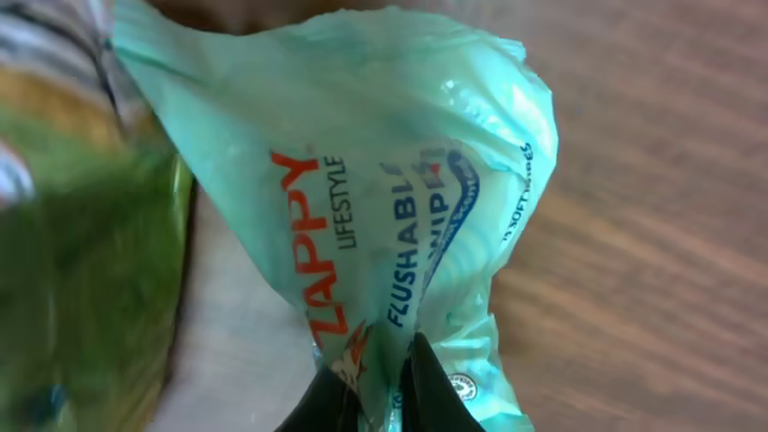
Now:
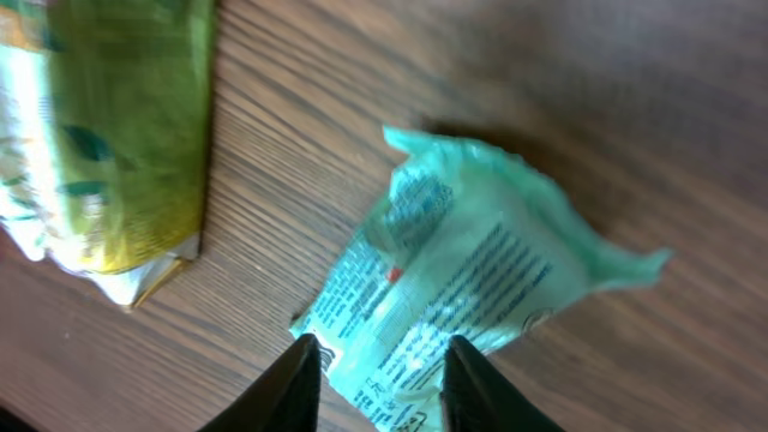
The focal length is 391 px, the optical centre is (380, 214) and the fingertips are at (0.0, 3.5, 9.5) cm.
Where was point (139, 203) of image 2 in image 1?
[95, 408]
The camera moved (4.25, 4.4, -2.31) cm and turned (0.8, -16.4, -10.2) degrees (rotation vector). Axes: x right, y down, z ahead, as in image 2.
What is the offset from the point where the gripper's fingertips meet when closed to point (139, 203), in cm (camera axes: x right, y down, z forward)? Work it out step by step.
Same point in image 1: (95, 408)
Lens distortion: small
Corrected for the turn = (95, 408) rotated by (-0.8, 16.4, 10.2) degrees = (214, 348)
Parallax in y = 348 - 203 = 145 px
Pixels from centre = 348 - 214 = 134 px
Depth = (focal length * move down - pixels from centre * move ahead) / parallax = (391 * 4.4 - 134 * (-2.31)) / 145 = (1720.4 - (-309.54)) / 145 = 2029.94 / 145 = 14.0 cm
Right of the camera = (x - centre x) * depth / focal length = (139 - 380) * 14.0 / 391 = -8.6 cm
Down from the camera = (y - centre y) * depth / focal length = (203 - 214) * 14.0 / 391 = -0.4 cm
From the fingertips = (right, down, depth) - fingertips = (-8.6, -0.4, 14.0) - (0.0, 3.5, 9.5) = (-8.6, -3.9, 4.5) cm
Would closing now pinch that exact spot? no
